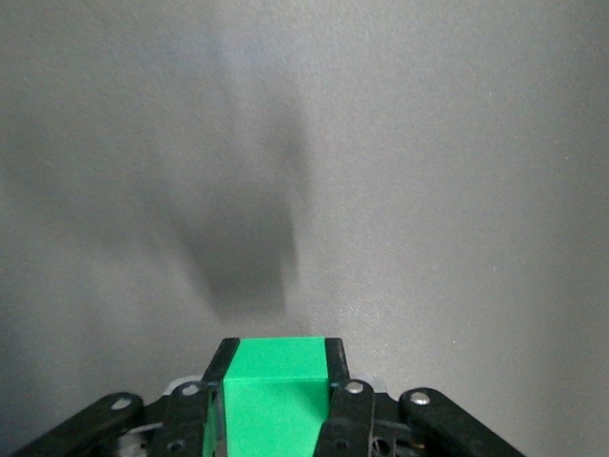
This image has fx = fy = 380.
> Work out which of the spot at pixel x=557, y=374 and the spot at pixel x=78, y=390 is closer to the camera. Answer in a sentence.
The spot at pixel x=78, y=390 is the nearer one.
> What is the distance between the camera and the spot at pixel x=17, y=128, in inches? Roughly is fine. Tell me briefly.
Estimated at 7 inches.
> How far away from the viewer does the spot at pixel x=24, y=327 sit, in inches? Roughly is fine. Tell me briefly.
7 inches from the camera.
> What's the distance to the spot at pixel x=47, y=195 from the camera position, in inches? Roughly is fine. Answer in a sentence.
It's 7 inches away.
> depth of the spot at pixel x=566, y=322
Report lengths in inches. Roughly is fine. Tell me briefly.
About 9 inches from the camera.
